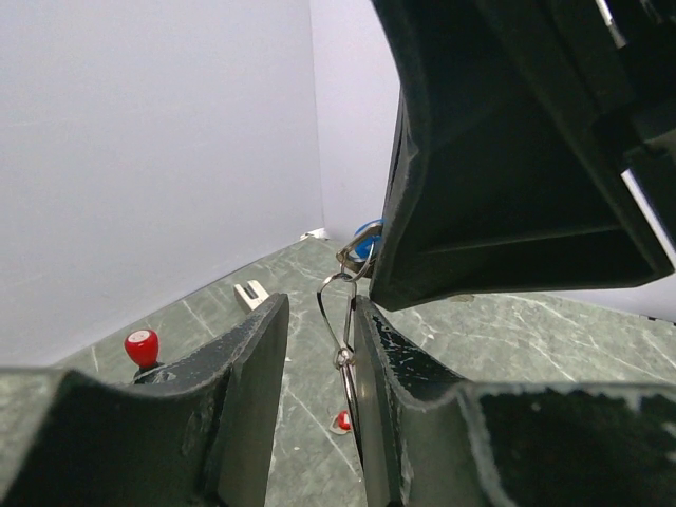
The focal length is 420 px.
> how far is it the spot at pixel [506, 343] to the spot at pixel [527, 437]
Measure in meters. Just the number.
0.558
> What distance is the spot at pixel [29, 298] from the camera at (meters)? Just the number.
0.538
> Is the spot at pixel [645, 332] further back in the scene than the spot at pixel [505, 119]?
Yes
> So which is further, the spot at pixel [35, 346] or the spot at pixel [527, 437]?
spot at pixel [35, 346]
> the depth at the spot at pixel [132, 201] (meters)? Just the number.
0.615
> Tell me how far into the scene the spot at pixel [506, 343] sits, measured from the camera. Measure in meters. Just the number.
0.539
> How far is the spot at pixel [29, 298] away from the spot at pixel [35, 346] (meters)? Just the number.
0.071
